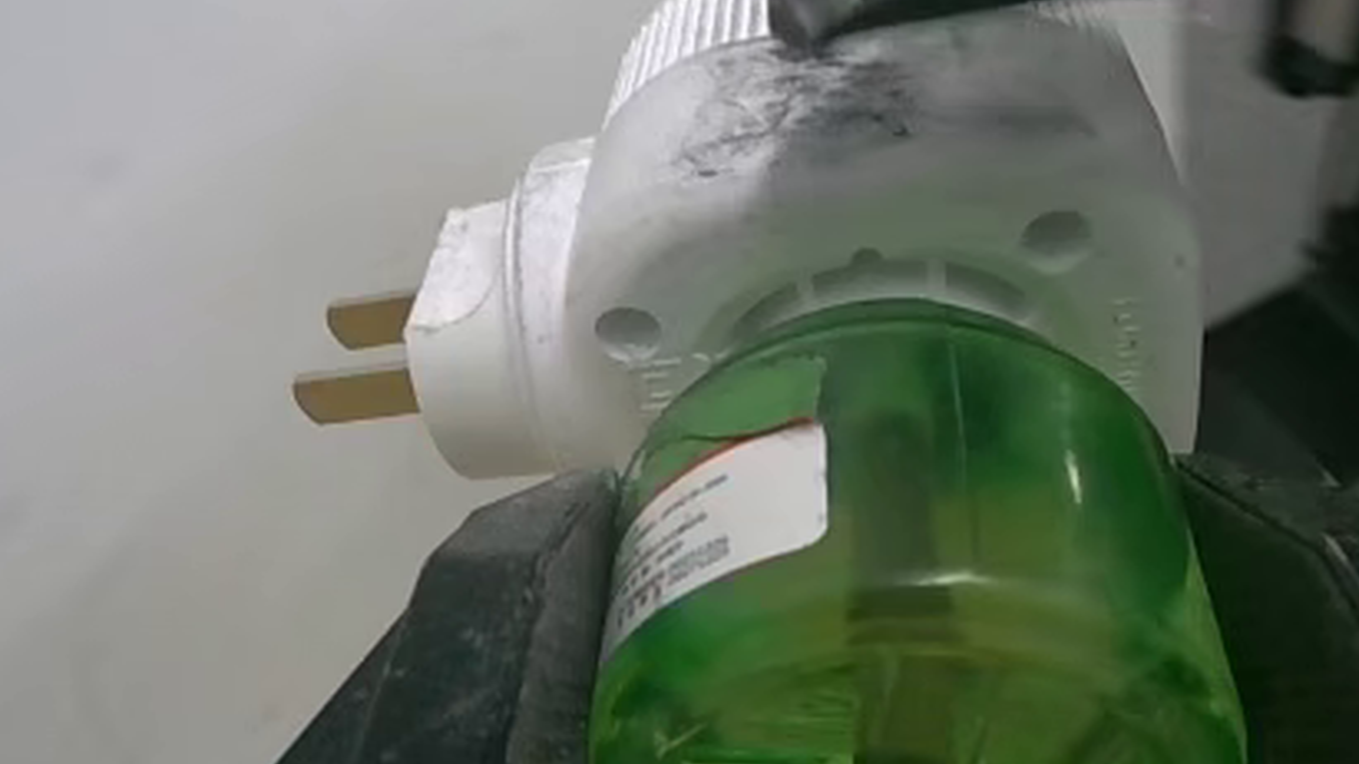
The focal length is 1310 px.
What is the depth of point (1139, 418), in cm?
8.8
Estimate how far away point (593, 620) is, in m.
0.083
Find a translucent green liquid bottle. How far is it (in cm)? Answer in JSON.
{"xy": [914, 696], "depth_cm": 7.5}
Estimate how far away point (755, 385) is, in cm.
8.6
